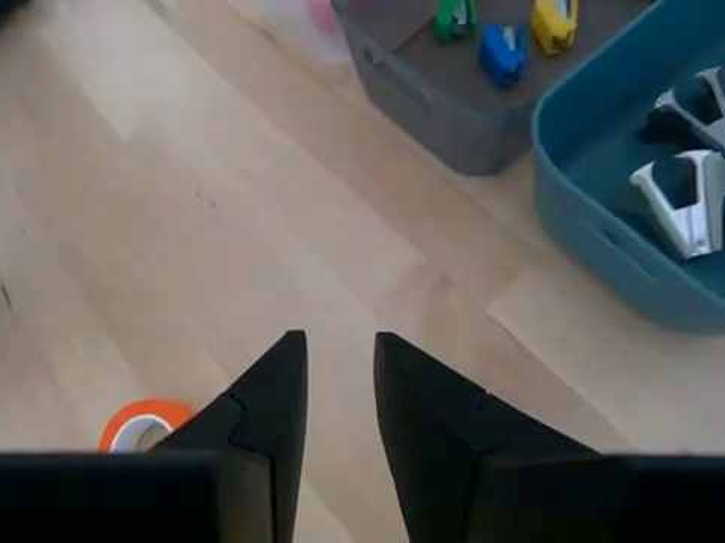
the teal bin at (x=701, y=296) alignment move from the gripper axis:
Right by 147 millimeters and down by 21 millimeters
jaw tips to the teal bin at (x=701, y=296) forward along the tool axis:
79 millimeters
